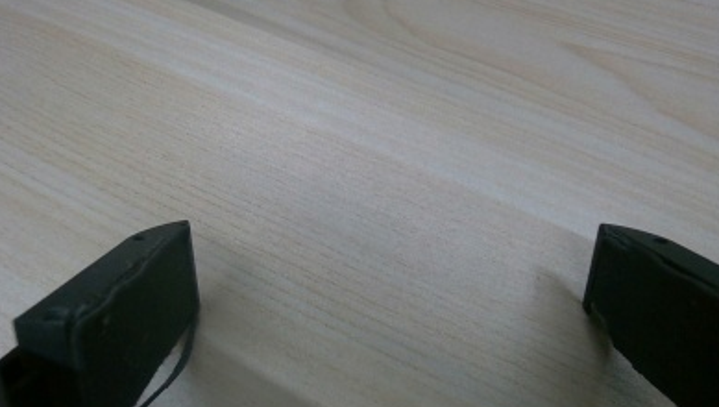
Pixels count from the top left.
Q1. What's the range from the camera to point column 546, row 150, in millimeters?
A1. The z-distance from the camera to point column 546, row 150 is 118mm.

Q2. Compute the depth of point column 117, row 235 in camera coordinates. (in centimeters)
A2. Measured from the camera, point column 117, row 235 is 10.5cm away.

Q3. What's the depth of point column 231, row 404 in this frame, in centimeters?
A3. In this image, the depth of point column 231, row 404 is roughly 8.7cm.

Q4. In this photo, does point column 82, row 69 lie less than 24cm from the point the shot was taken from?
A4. yes

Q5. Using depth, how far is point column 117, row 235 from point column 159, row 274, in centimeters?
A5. Point column 117, row 235 and point column 159, row 274 are 4.8cm apart.

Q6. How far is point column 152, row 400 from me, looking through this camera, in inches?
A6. From where the picture was taken, point column 152, row 400 is about 3.4in away.

